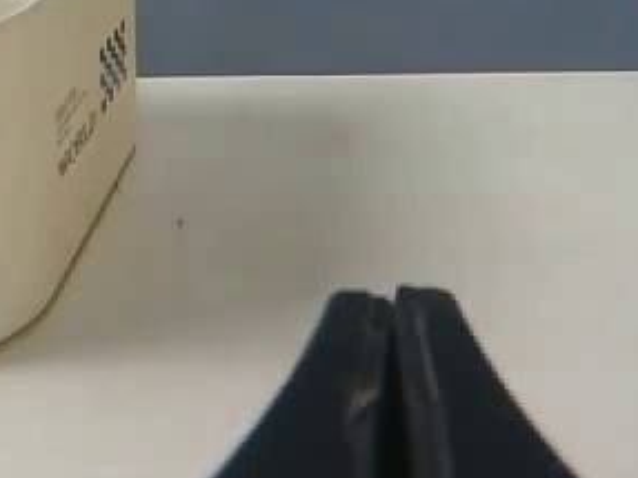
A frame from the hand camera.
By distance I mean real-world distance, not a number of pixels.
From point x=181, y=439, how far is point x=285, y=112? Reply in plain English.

Somewhere around 0.265 m.

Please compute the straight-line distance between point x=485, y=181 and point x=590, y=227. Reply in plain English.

Just about 0.064 m.

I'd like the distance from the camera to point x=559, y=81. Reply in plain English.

About 0.667 m from the camera.

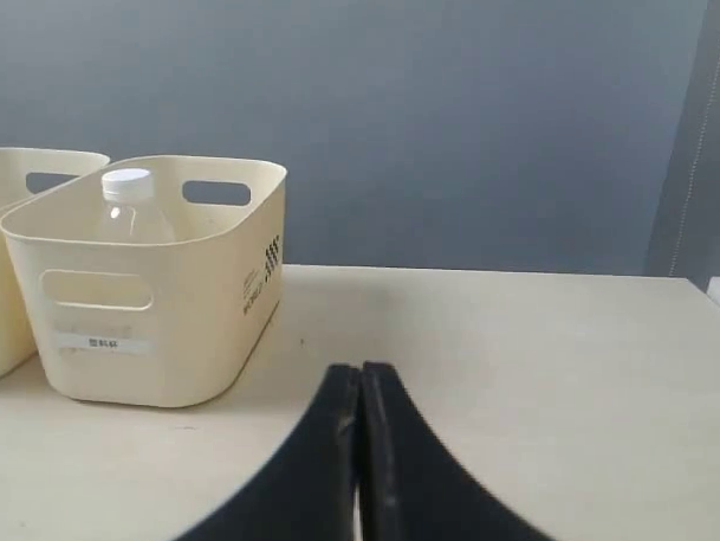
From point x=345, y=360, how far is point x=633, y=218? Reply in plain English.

Somewhere around 0.575 m.

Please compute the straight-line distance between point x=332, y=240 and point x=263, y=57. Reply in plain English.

Just about 0.282 m.

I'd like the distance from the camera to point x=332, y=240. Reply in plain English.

About 0.895 m from the camera.

